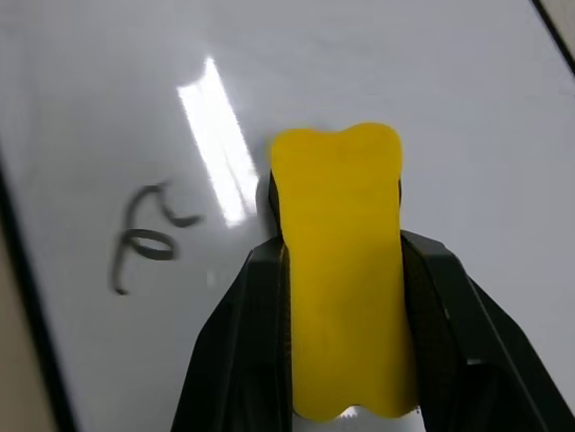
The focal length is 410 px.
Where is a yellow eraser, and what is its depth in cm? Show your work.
Location: (341, 266)
Edge pixels: (335, 132), (352, 404)
Apparent size = √((352 - 335)² + (404 - 132)²) = 273 px
True size ≈ 6.1 cm
Distance from the camera = focal length · true size / apparent size = 410 · 6.1 / 273 = 9.2 cm
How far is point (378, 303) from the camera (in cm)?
8.5
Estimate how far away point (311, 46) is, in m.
0.129
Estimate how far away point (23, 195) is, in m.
0.099
